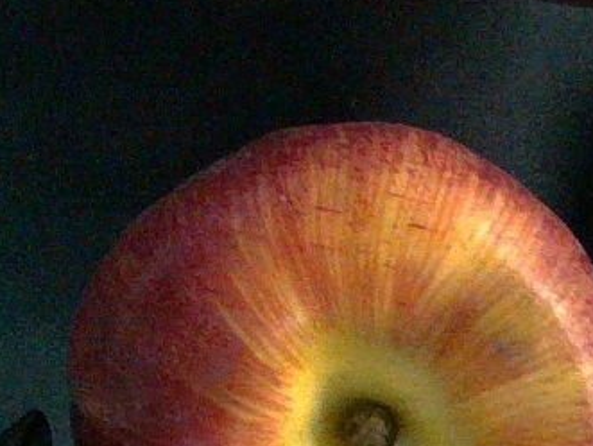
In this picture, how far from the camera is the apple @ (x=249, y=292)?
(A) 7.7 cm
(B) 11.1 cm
A
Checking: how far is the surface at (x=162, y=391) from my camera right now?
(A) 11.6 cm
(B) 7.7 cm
B
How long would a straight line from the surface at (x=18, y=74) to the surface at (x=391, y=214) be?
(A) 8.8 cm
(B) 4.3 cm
A
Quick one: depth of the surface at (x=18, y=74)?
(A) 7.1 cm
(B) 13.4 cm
B
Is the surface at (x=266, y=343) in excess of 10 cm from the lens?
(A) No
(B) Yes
A
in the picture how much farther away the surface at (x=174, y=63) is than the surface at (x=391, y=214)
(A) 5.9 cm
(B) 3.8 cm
A
